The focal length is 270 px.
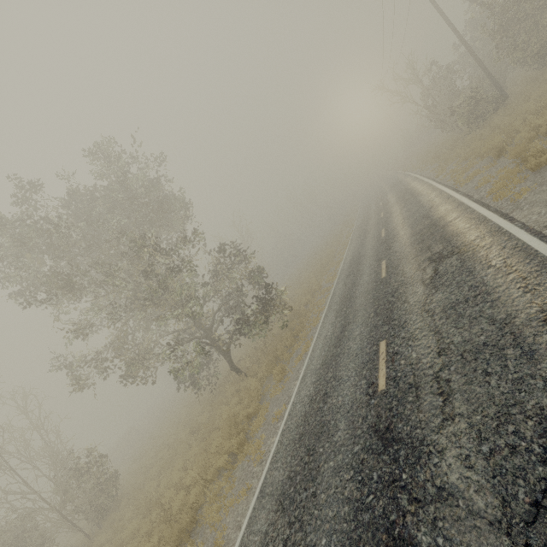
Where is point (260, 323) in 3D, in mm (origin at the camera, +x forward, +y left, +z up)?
(14297, 693, -2614)

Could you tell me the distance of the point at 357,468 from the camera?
447 cm

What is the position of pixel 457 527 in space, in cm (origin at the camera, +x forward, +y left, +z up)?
(289, -195, -269)

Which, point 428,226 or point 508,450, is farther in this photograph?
point 428,226

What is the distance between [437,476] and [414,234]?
9.89 metres

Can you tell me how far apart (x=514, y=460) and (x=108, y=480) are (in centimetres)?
1930

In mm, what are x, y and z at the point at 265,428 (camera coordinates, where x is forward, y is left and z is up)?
(8961, 266, -5083)

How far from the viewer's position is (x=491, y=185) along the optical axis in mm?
9727

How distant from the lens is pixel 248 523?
5.72m

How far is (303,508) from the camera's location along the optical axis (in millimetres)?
4727

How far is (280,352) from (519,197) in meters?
10.7

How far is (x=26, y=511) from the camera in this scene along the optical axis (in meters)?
13.4

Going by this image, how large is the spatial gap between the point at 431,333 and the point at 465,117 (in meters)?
19.4

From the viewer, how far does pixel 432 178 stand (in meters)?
18.4

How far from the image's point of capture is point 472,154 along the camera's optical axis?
14938mm

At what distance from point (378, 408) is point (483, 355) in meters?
2.02

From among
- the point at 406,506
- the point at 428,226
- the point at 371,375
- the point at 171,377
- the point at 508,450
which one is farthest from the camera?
the point at 171,377

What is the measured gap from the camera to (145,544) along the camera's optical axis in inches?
325

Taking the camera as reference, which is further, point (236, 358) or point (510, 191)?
point (236, 358)

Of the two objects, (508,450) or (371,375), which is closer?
(508,450)

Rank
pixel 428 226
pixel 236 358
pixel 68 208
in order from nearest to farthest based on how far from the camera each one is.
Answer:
pixel 428 226 → pixel 68 208 → pixel 236 358

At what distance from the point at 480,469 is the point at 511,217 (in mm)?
6653

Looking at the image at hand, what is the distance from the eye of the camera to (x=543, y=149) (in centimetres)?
844
